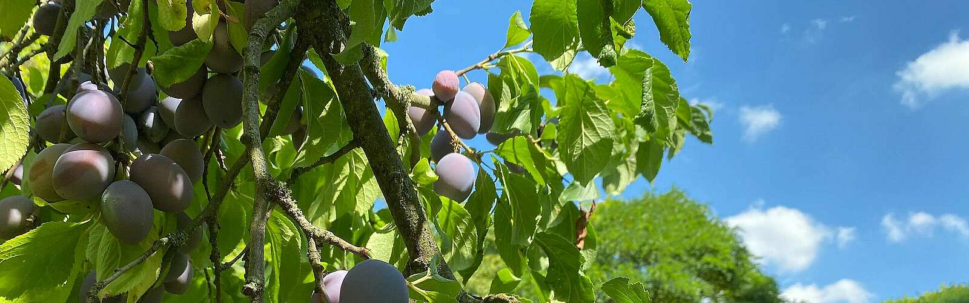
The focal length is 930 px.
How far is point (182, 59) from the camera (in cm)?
50.7
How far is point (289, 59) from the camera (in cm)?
55.0
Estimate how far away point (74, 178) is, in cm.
50.3
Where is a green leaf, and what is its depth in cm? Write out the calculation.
Position in the image: (584, 130)
Edge pixels: (578, 77), (588, 182)
Span in pixels = √((588 − 578)² + (182 − 77)²) = 105 px
Actual span ≈ 8.2 cm
Depth = focal length × actual span / span in pixels = 930 × 8.2 / 105 = 72.6 cm
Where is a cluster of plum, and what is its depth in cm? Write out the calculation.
Position in the image: (461, 122)
Edge pixels: (453, 199), (455, 73)
Span in pixels = √((455 − 453)² + (199 − 73)²) = 126 px
Actual span ≈ 9.5 cm
Depth = focal length × actual span / span in pixels = 930 × 9.5 / 126 = 70.1 cm
